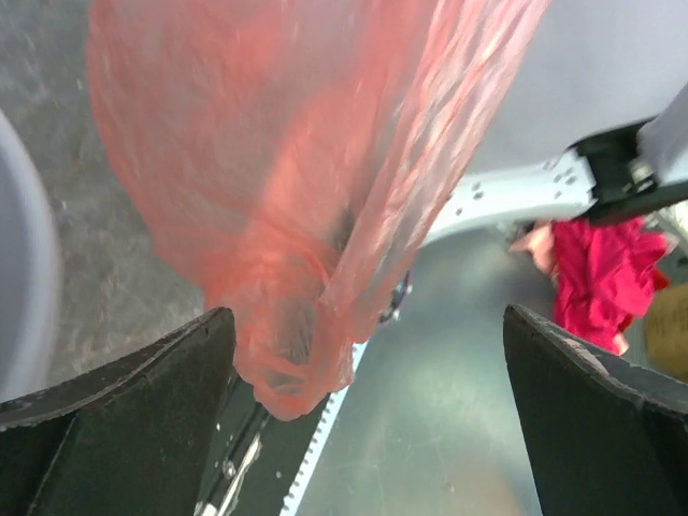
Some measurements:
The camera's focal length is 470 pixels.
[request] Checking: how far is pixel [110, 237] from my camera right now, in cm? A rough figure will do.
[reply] around 43cm
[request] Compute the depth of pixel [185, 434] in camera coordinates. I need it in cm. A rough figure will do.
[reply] around 11cm
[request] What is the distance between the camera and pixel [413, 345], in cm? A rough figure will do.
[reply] around 57cm
